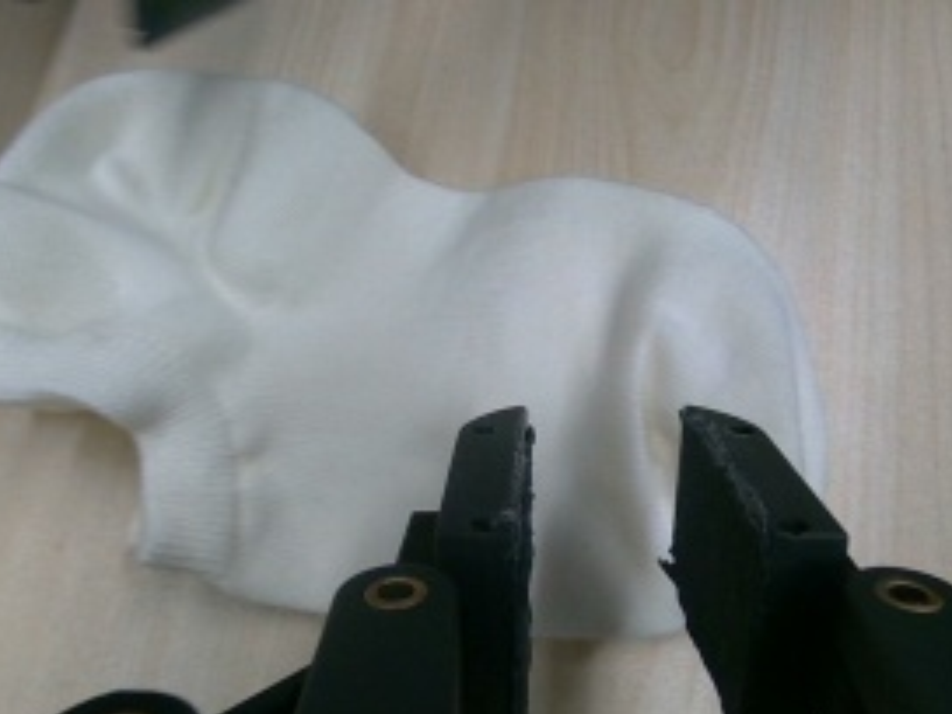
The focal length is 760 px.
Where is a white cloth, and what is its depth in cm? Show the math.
Pixel: (211, 281)
Edges: (305, 607), (430, 184)
Apparent size = √((430 − 305)² + (607 − 184)²) = 441 px
Physical size ≈ 8.6 cm
Distance = focal length × physical size / apparent size = 760 × 8.6 / 441 = 14.8 cm
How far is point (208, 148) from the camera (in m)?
0.150
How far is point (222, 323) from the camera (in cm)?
13.9
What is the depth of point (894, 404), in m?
0.151
